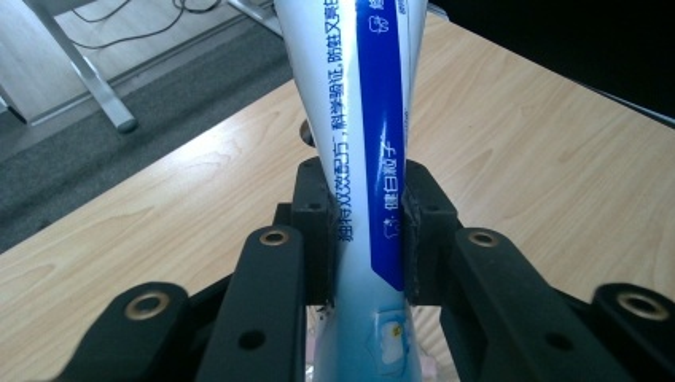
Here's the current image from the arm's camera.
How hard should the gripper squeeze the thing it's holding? Gently, so the contents don't squirt out.
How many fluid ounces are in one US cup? 8 fluid ounces
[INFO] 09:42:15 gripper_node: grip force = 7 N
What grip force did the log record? 7 N
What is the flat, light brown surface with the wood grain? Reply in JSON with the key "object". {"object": "tabletop"}
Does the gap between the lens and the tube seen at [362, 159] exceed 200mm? no
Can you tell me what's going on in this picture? A black two-fingered gripper is holding a white and blue tube with Chinese writing on it, above a light wood-grain tabletop.
